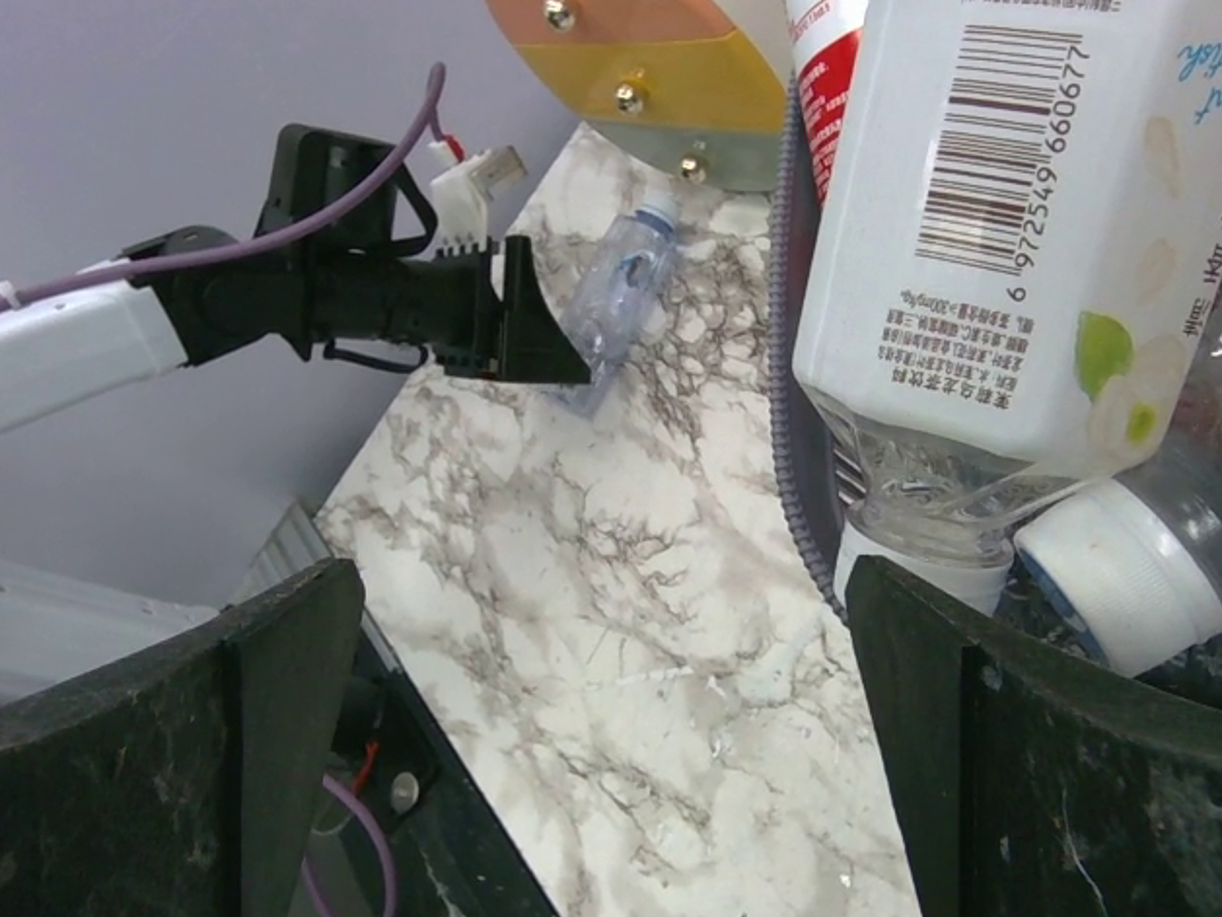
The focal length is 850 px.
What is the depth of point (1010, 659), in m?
0.094
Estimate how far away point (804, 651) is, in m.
0.493
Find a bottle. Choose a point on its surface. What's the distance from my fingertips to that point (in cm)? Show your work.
Where the fingertips would meet: at (600, 569), depth ≈ 14.9 cm
Bottle: at (1059, 119), depth ≈ 11.3 cm
Ahead = object depth − fingertip depth = 11.3 − 14.9 = -3.6 cm
Right of the fingertips ≈ 6.4 cm
Down from the fingertips ≈ -6.5 cm
Distance = √(ahead² + right² + down²) = √((-3.6)² + 6.4² + (-6.5)²) = 9.8 cm
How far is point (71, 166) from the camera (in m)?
0.645
